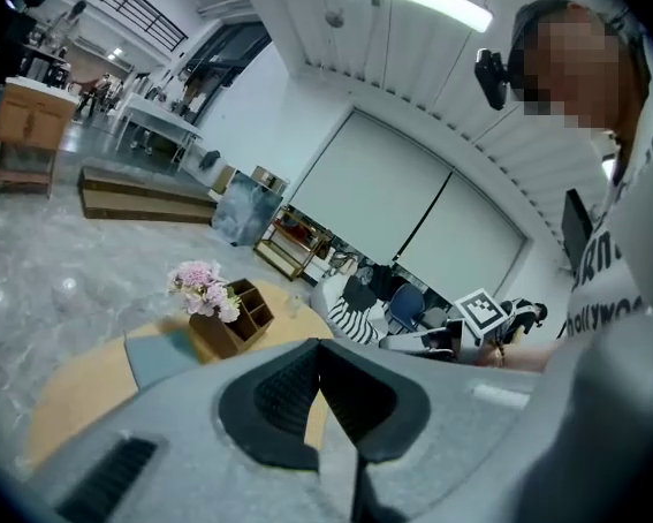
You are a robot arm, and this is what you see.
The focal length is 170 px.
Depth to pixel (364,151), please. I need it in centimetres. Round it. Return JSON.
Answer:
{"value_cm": 226}
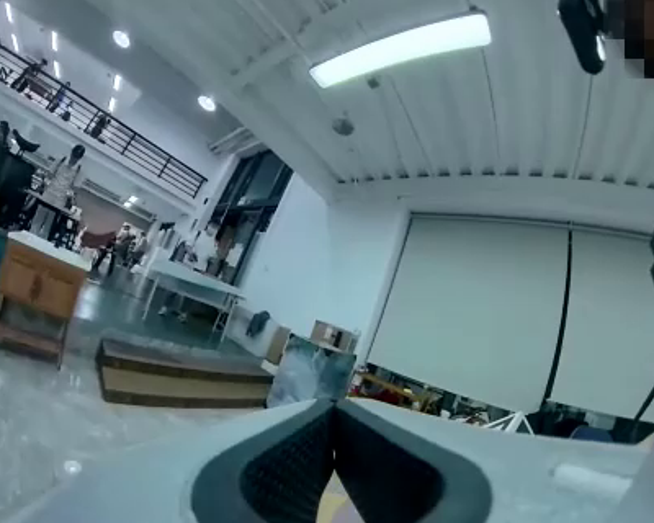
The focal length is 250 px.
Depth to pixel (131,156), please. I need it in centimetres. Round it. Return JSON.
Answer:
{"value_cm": 574}
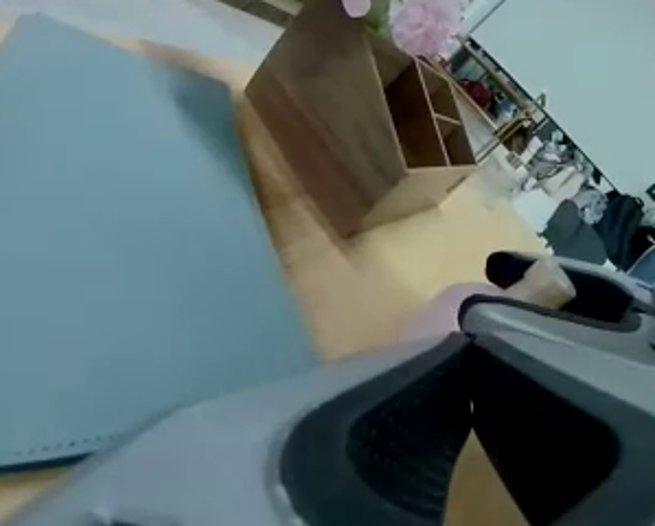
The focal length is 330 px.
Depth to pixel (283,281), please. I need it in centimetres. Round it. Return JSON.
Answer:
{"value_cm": 19}
